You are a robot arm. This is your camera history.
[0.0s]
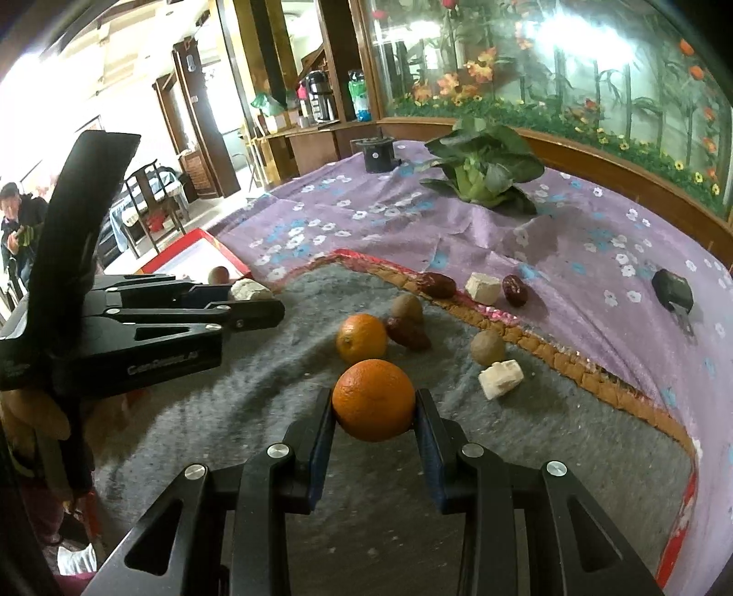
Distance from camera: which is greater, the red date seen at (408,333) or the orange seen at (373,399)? the red date
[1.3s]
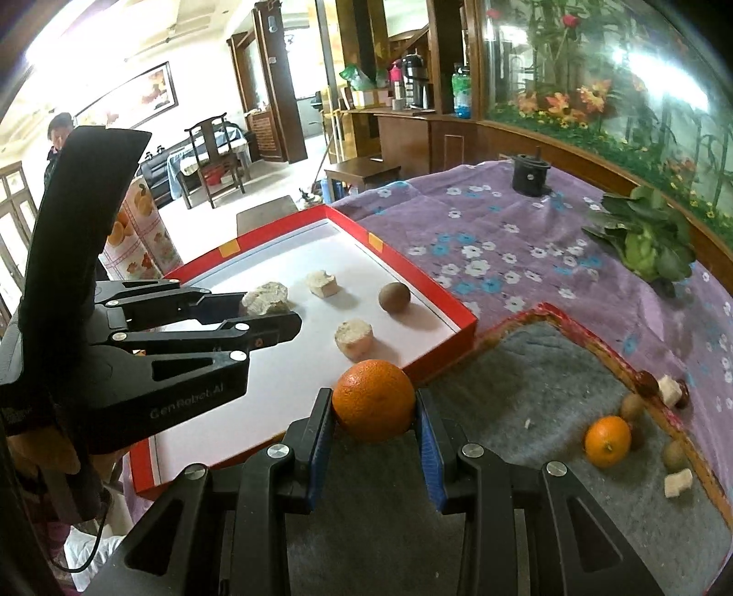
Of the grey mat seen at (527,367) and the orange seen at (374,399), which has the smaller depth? the orange
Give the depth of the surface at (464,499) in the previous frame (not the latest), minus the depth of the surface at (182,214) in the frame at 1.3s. -2.499 meters
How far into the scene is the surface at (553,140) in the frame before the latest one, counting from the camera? 0.736 meters
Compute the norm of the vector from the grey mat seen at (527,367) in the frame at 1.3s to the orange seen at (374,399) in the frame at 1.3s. 0.138 meters
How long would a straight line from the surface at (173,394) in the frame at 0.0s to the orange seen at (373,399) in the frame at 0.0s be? 0.187 meters
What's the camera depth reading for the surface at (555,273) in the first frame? 0.225 meters
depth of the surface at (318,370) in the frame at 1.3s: 0.196 meters
